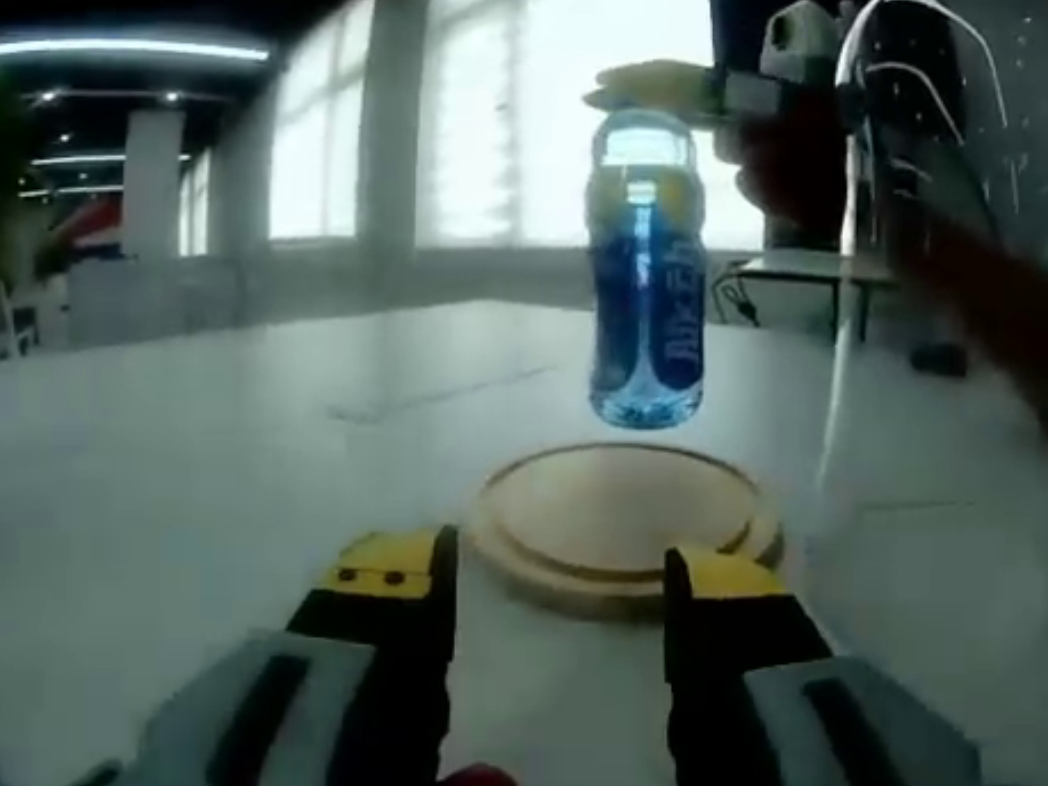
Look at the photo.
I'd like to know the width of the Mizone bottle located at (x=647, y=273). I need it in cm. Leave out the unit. 6.7
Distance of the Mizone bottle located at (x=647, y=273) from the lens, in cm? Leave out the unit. 25.9
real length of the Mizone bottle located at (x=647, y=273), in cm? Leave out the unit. 18.2
